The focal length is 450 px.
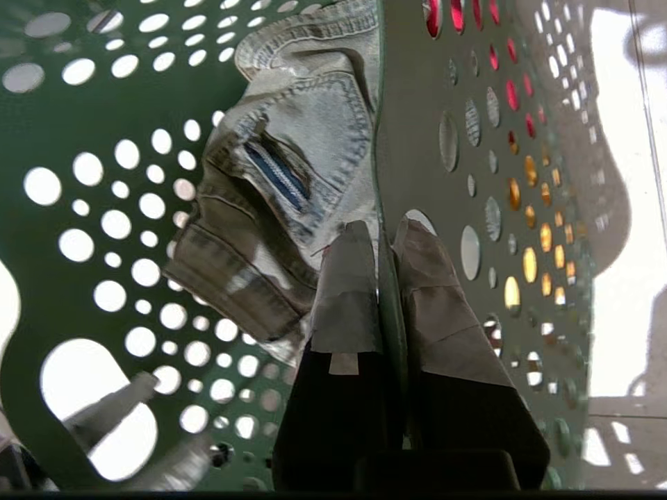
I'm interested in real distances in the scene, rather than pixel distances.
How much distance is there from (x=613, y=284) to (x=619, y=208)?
77 mm

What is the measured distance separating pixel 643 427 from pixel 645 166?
0.969ft

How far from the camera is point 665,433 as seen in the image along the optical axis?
1.523ft

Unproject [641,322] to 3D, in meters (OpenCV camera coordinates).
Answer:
(0.296, 0.070, 0.419)

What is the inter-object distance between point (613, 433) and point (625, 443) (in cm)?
1.8

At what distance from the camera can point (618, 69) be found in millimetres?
336

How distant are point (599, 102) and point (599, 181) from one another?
0.067 metres

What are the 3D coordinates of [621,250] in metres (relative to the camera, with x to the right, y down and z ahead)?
(0.261, 0.000, 0.398)

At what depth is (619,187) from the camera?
37.4 centimetres

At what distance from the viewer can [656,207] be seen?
1.213 feet

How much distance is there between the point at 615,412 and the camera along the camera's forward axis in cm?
47.7

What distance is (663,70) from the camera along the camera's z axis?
0.326 metres

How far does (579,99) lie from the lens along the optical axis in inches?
13.86

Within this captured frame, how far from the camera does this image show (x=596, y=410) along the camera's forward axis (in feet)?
1.579

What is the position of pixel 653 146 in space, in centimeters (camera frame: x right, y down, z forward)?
(25.7, -8.3, 35.0)

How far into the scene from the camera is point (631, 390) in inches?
17.98
